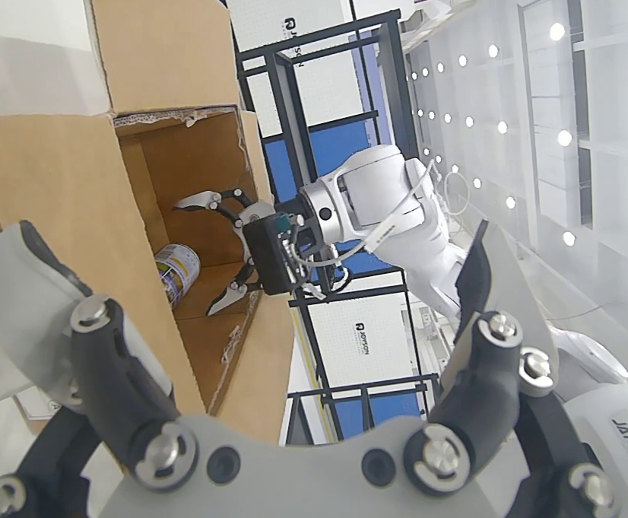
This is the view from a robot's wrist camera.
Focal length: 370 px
Distance to the surface at x=553, y=20 exceeds distance to the surface at x=401, y=199 by how much? ~362.7 centimeters
The surface at x=469, y=79 vs the surface at x=258, y=306, which is nearer the lens? the surface at x=258, y=306
Given the surface at x=96, y=43 and the surface at x=227, y=90, return the one farther from the camera. the surface at x=227, y=90
How much distance separates the camera from the surface at x=16, y=33? ~30.4 centimeters
How far is the surface at x=227, y=90 to the surface at x=96, y=43? ~24.1 centimeters
Between the surface at x=258, y=306 and the surface at x=16, y=33, what's the distance? ~37.6 centimeters
